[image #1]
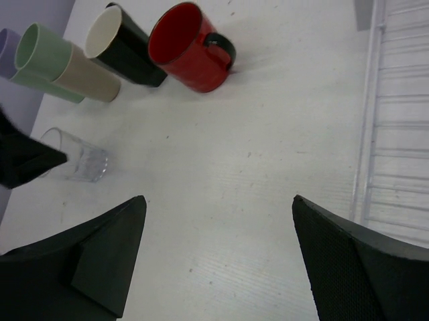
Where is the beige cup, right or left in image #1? Left.
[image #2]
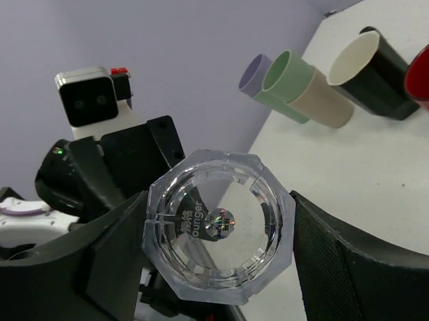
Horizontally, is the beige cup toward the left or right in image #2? Right.
